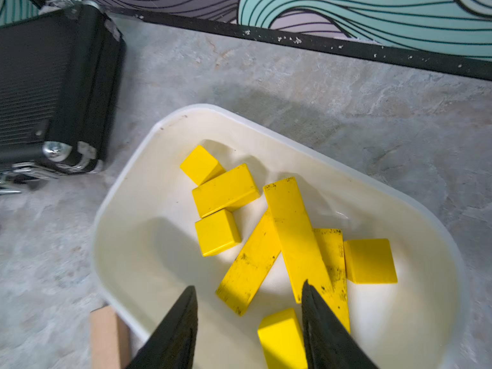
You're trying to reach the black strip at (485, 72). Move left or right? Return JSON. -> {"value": "right"}
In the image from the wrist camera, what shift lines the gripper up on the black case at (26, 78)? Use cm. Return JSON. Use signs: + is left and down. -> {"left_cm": 26.4, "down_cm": -6.8}
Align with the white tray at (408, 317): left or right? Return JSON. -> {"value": "right"}
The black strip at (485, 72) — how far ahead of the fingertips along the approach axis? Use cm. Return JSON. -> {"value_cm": 18.4}
